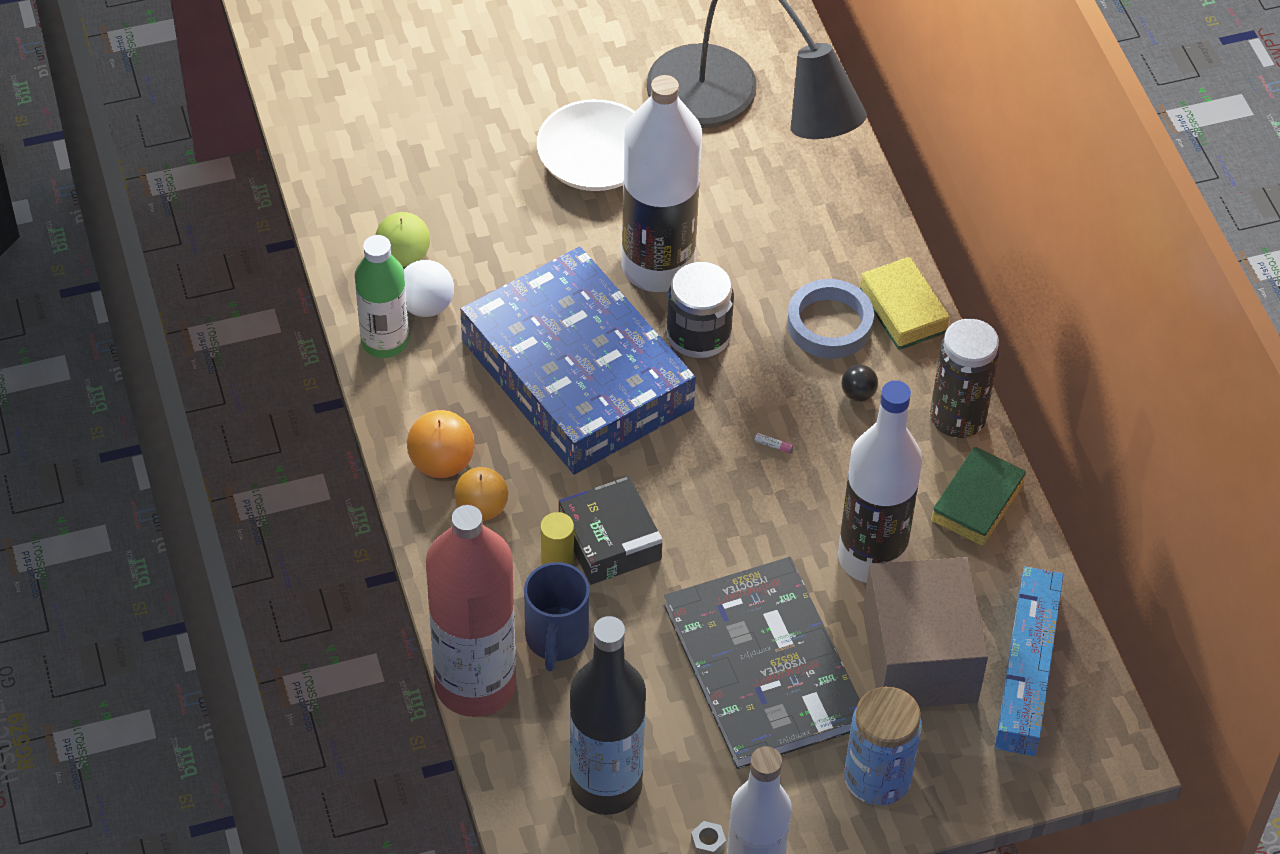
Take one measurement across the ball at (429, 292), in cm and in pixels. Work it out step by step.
Real size ≈ 6.5 cm
Edges: (427, 260), (431, 315)
Size in pixels = √((431 - 427)² + (315 - 260)²) = 55 px
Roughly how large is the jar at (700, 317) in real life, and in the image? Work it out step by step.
Real size ≈ 11.1 cm
Edges: (700, 262), (700, 357)
Size in pixels = 357 - 262 = 95 px
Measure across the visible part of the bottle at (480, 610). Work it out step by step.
Real size ≈ 8.6 cm
Edges: (429, 612), (513, 609)
Size in pixels = √((513 - 429)² + (612 - 609)²) = 84 px
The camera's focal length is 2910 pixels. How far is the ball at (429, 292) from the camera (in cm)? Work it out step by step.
Distance from the camera = focal length × real size / size in pixels = 2910 × 6.5 / 55 = 343.9 cm
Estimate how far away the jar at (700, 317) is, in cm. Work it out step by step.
Distance from the camera = focal length × real size / size in pixels = 2910 × 11.1 / 95 = 340.0 cm
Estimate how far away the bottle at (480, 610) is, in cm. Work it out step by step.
Distance from the camera = focal length × real size / size in pixels = 2910 × 8.6 / 84 = 297.9 cm
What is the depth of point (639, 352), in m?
3.323
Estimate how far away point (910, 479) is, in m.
3.072
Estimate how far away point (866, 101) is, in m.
3.962
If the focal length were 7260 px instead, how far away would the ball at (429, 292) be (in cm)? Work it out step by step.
Distance from the camera = focal length × real size / size in pixels = 7260 × 6.5 / 55 = 858.0 cm
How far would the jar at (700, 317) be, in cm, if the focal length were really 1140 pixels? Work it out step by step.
Distance from the camera = focal length × real size / size in pixels = 1140 × 11.1 / 95 = 133.2 cm
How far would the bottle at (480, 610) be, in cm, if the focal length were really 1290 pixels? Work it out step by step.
Distance from the camera = focal length × real size / size in pixels = 1290 × 8.6 / 84 = 132.1 cm
